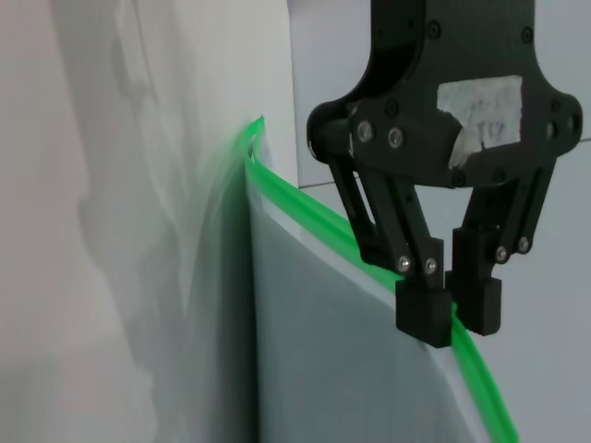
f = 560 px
> How far back from the lens is the surface at <552, 413>? A rough figure will do.
Its depth is about 43 centimetres.
> What's the camera's distance to the surface at <513, 306>? A rough figure will do.
The camera is 46 centimetres from the surface at <513, 306>.
> Checking: how far is the surface at <548, 241> from my camera right now? A rough figure will do.
Around 47 centimetres.
> How far off is the surface at <550, 369> from whoever took this picture? A rough figure will do.
About 44 centimetres.
> What is the distance between the camera and the surface at <516, 291>? A rough figure will do.
46 centimetres from the camera.
> What distance is the surface at <543, 353> from the camera at? A rough figure will do.
Roughly 44 centimetres from the viewpoint.
